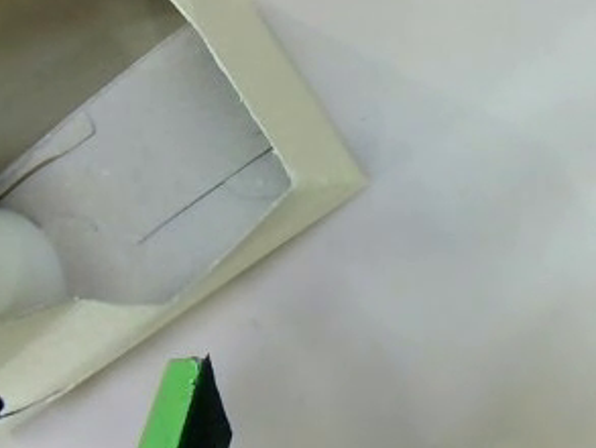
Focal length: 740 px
The estimated depth of the spot at (x=521, y=361) from the camera is 8.9 in.
From the lens, the spot at (x=519, y=172) is about 8.9 in away.
Looking through the camera, the spot at (x=118, y=351) is about 9.4 in away.
The z-distance from the camera to the spot at (x=405, y=438) is 9.3 in.
The distance between the lens and the spot at (x=477, y=434) is 9.1 in.
The camera's distance to the spot at (x=375, y=33) comes out to 9.4 in.
